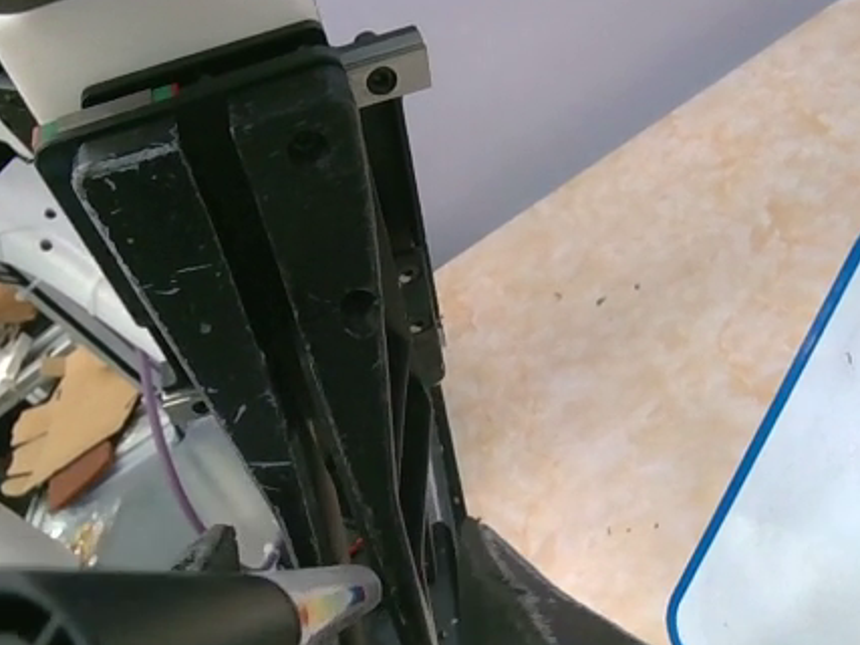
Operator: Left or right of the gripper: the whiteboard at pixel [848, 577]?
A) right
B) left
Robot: A
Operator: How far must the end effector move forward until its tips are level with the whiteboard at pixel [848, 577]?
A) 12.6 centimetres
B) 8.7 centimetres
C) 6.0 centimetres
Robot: C
